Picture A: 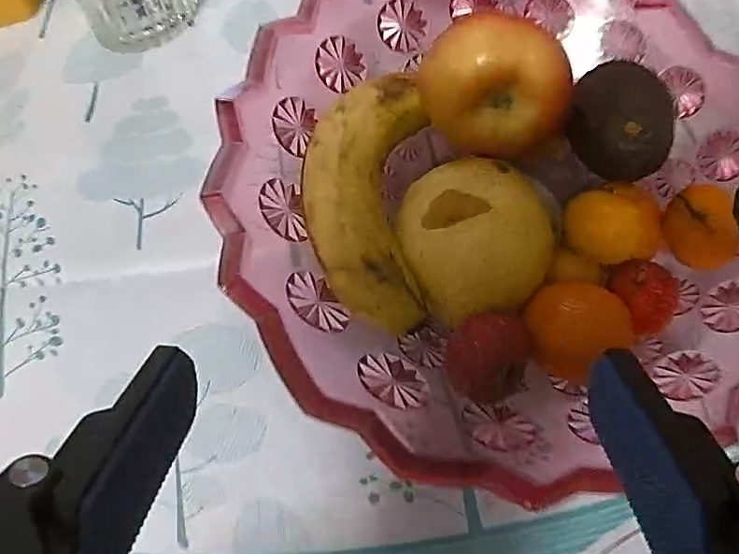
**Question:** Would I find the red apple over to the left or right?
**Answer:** right

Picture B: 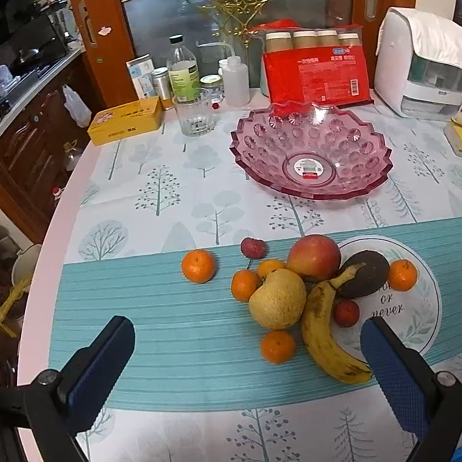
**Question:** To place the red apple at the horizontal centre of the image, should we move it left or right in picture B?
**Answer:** left

